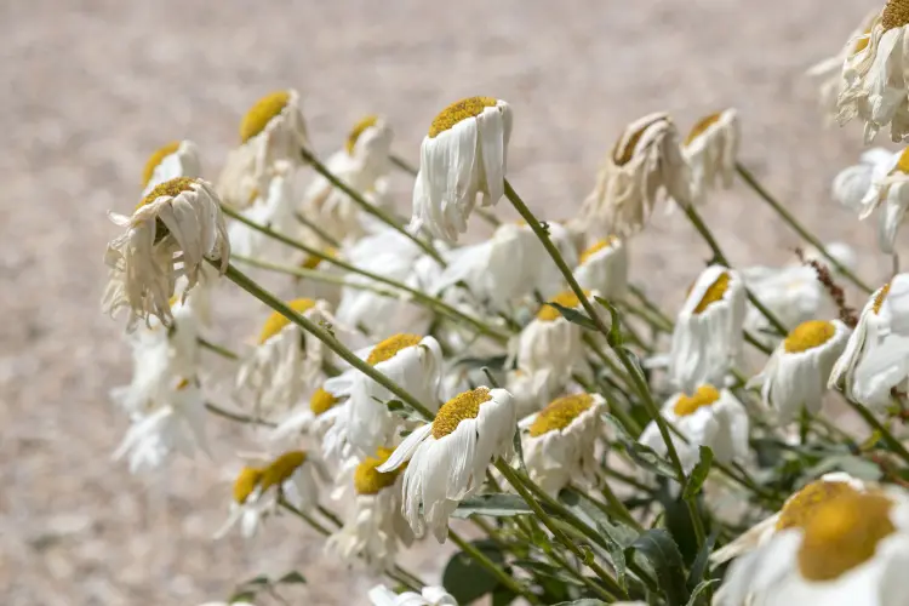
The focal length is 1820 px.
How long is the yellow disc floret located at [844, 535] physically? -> Roughly 1.0 inches at its longest.
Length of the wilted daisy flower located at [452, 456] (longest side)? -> 1.9 inches end to end.
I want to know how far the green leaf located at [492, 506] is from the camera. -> About 22.8 inches from the camera.
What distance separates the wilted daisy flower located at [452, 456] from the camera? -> Close to 20.9 inches.
